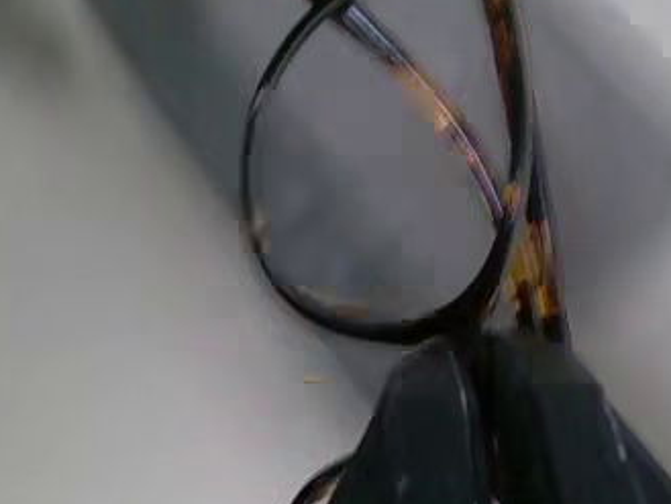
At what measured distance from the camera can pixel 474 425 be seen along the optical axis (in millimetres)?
73

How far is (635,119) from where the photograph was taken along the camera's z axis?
256mm

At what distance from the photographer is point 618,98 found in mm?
259

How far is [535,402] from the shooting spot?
0.236ft

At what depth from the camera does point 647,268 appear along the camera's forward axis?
229 mm

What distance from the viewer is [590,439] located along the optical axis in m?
0.067

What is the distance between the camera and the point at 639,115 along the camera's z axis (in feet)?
0.844

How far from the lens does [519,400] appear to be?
0.074m
